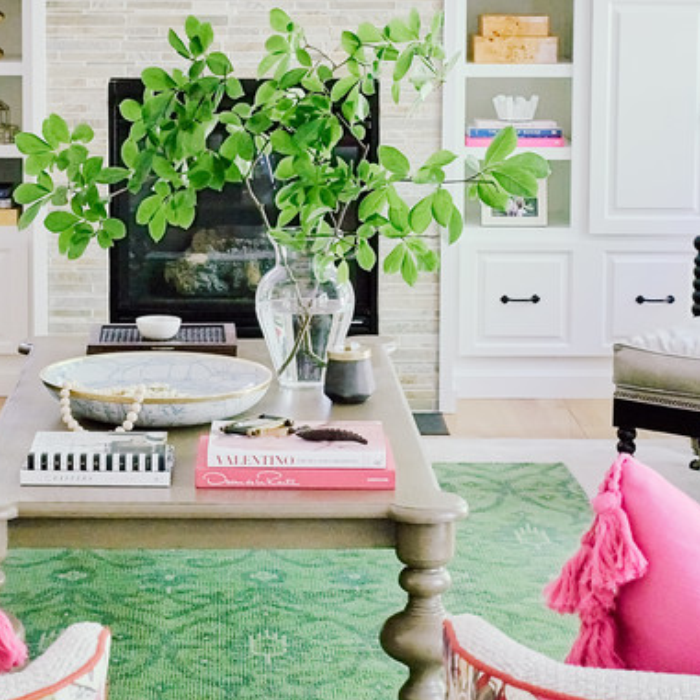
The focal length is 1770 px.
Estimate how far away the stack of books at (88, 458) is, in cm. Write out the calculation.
Endpoints: (22, 462), (174, 462)
True size ≈ 25.4 cm
Size in the image = 174 - 22 = 152 px
Distance from the camera = focal length × true size / size in the image = 1770 × 25.4 / 152 = 295.8 cm
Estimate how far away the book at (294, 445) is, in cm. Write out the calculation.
Endpoints: (205, 446), (387, 446)
True size ≈ 30.6 cm
Size in the image = 387 - 205 = 182 px
Distance from the camera = focal length × true size / size in the image = 1770 × 30.6 / 182 = 297.6 cm
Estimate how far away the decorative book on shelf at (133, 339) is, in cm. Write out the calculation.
Endpoints: (90, 338), (236, 338)
True size ≈ 31.3 cm
Size in the image = 236 - 90 = 146 px
Distance from the camera = focal length × true size / size in the image = 1770 × 31.3 / 146 = 379.5 cm
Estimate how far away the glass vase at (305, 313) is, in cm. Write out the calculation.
Endpoints: (306, 243), (306, 387)
True size ≈ 28.0 cm
Size in the image = 387 - 243 = 144 px
Distance from the camera = focal length × true size / size in the image = 1770 × 28.0 / 144 = 344.2 cm
